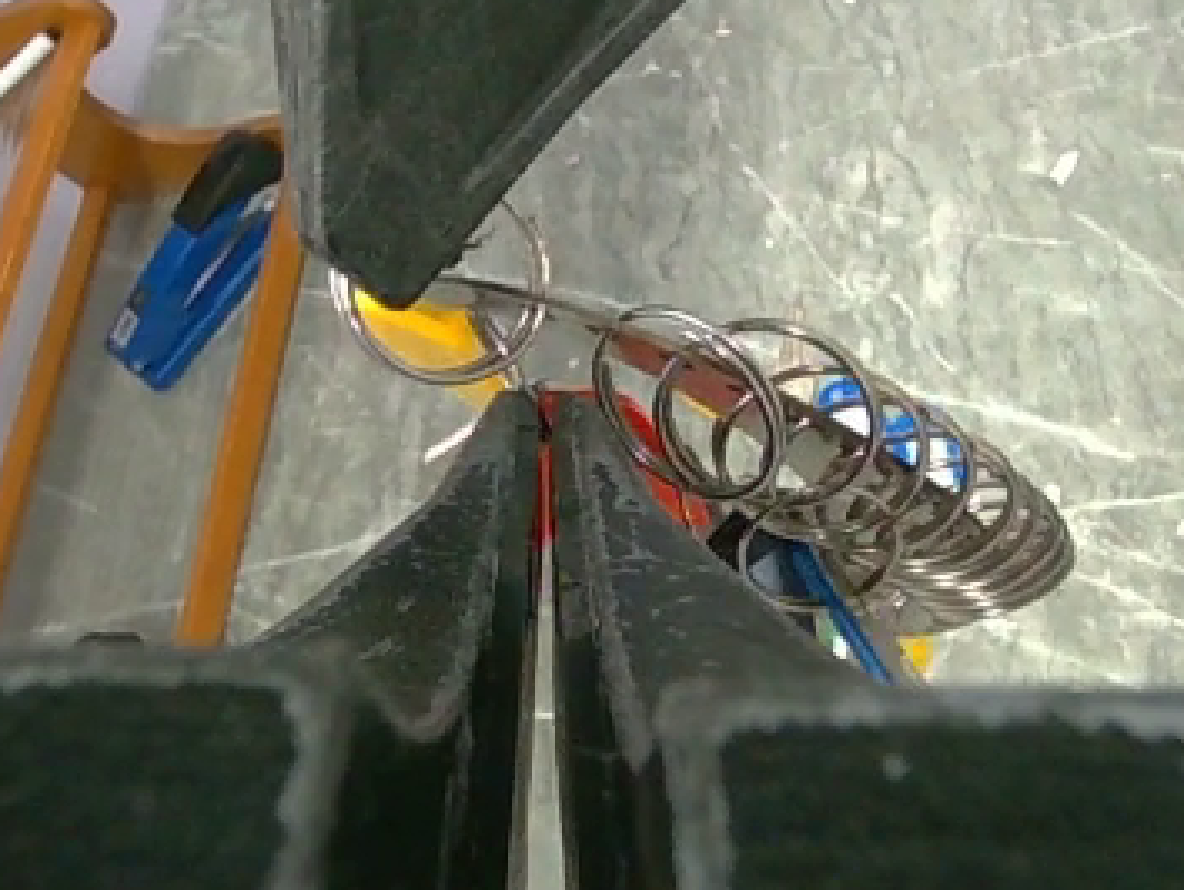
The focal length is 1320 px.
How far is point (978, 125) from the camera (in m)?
0.579
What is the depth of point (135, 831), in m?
0.031
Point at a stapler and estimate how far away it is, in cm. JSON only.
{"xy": [195, 299], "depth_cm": 73.6}
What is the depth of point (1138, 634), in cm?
45.9
